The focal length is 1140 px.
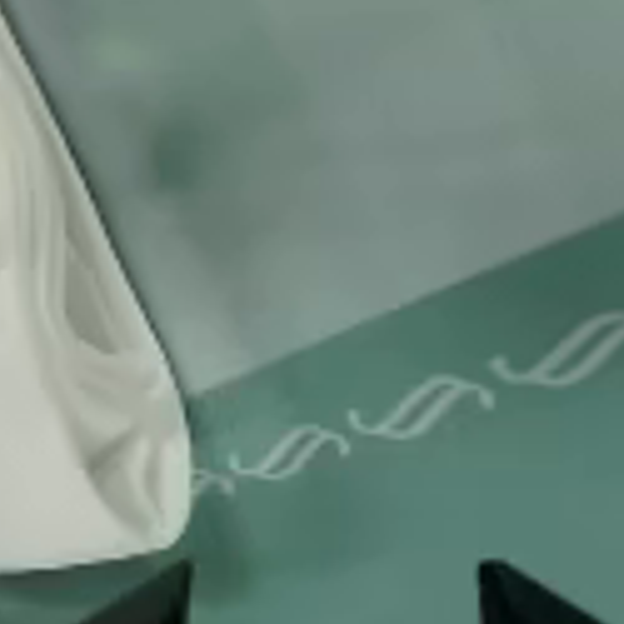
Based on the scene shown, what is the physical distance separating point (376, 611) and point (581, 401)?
2.95 inches

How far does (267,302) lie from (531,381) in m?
0.06

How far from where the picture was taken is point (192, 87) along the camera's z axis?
0.24 metres

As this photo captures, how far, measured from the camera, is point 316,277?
9.38 inches

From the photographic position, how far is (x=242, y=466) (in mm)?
265

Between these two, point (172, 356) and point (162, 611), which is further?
point (172, 356)

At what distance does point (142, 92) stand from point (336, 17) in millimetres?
50

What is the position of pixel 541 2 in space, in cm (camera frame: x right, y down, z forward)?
(3.9, -5.3, 19.9)

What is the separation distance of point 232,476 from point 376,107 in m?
0.10

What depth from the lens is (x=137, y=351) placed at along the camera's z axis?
0.886 feet

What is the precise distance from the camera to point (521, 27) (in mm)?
202

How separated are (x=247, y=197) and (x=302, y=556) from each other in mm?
84

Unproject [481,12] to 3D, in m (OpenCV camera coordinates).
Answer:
(0.030, -0.053, 0.205)

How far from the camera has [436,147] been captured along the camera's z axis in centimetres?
21.6

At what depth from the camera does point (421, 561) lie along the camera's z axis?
9.57 inches

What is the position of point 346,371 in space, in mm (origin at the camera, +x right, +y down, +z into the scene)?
(7, 13, 240)

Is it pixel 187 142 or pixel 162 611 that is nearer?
pixel 162 611

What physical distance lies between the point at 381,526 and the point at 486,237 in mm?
70

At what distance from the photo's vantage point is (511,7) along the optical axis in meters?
0.20

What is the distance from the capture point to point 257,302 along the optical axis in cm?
24.8
